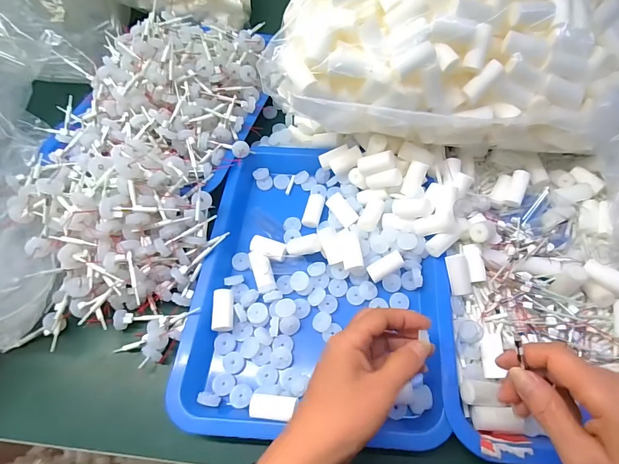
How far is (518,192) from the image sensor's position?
1.304 feet

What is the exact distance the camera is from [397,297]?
37.7cm

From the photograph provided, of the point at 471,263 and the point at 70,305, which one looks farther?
the point at 70,305

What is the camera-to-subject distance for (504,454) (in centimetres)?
27.9

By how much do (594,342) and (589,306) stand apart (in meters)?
0.037

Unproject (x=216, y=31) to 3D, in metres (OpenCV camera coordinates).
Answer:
(-0.128, -0.282, 0.511)

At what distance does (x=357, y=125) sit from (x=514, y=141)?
0.194 meters

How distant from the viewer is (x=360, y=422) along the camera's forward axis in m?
0.229

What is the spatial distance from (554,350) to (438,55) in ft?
0.891

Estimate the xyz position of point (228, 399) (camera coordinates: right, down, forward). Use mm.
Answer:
(-76, 162, 350)

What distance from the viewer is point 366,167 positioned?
15.71 inches

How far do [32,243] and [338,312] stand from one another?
322mm

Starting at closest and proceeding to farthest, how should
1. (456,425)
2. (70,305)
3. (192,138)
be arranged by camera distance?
(456,425) < (70,305) < (192,138)

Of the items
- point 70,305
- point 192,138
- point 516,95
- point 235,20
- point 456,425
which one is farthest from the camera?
point 235,20

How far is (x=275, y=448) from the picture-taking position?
23.6 cm

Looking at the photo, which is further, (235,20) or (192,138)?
(235,20)

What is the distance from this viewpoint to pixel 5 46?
54.1cm

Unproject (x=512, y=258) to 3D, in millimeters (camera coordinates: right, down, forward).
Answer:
(216, 29, 355)

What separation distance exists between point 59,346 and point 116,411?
9.5cm

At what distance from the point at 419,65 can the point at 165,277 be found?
13.16 inches

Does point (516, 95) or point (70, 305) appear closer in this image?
point (516, 95)

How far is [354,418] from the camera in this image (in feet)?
0.751

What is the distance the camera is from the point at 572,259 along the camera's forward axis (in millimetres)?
349
